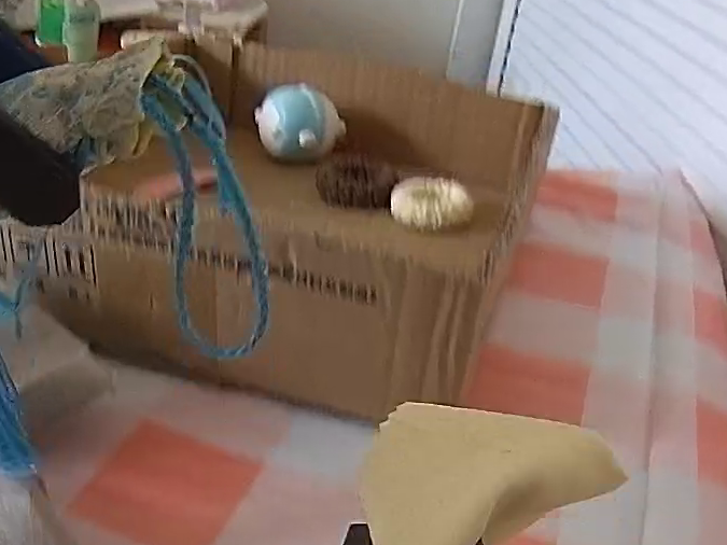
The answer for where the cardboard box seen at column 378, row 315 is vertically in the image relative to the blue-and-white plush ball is down.
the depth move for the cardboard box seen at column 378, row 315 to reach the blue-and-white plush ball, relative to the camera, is farther
